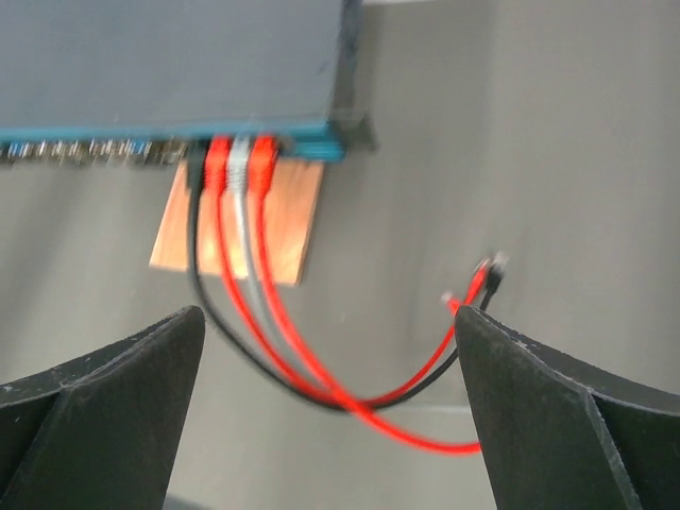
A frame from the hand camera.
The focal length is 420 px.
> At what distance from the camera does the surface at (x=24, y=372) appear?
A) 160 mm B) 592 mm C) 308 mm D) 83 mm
B)
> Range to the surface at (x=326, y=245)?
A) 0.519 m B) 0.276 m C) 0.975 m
A)
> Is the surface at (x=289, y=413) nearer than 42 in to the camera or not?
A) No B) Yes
B)
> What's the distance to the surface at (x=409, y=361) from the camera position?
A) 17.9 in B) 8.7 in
A)
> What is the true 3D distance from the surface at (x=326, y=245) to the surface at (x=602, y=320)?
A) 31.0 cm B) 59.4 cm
A)
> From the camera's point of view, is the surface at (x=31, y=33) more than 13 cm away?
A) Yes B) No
A)
